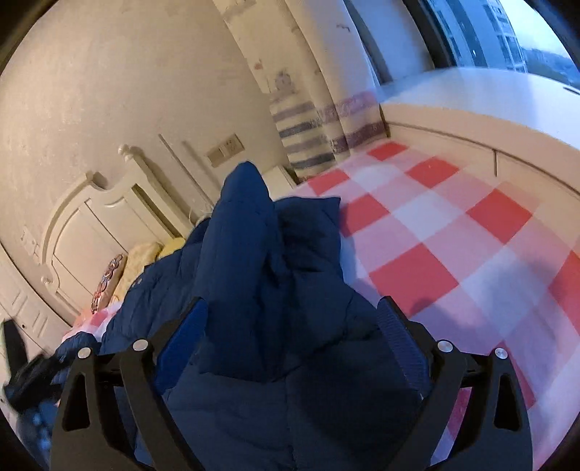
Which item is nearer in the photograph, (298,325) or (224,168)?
(298,325)

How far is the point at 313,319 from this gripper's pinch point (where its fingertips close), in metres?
0.02

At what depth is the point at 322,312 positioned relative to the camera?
5.57 inches

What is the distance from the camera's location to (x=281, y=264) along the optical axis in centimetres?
17.3

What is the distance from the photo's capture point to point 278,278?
16.3 centimetres

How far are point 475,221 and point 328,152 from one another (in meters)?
0.59

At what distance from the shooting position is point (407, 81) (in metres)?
0.39

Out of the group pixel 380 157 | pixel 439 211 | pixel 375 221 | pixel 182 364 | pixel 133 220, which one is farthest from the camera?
pixel 133 220

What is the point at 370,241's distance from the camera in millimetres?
202

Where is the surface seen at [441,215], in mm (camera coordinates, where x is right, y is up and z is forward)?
(141, 23, 176)

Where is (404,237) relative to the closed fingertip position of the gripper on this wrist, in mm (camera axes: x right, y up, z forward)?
(100, 39, 54)

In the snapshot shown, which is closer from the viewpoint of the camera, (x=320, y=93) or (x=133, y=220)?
(x=320, y=93)

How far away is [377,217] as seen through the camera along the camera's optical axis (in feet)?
0.72

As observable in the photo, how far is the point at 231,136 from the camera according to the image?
0.91 metres

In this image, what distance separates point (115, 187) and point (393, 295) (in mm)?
1204

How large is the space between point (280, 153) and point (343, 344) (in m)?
0.99

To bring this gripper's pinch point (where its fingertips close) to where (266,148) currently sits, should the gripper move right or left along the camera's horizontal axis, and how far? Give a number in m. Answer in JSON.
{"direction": "left", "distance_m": 0.116}

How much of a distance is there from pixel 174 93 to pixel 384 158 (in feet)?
3.13

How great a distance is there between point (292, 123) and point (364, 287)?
25.08 inches

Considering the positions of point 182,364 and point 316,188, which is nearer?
point 182,364

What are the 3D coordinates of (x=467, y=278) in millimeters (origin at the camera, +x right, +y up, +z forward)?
(127, -28, 123)

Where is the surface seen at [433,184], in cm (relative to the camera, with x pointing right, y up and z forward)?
(15.8, 6.2, 20.8)

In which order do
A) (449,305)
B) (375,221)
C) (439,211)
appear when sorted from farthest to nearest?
1. (375,221)
2. (439,211)
3. (449,305)

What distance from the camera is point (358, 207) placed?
248 millimetres

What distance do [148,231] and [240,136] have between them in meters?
0.68

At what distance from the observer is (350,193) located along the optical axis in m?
0.28

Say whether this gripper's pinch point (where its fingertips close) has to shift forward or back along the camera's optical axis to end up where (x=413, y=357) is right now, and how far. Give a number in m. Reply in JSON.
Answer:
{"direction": "back", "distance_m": 0.062}
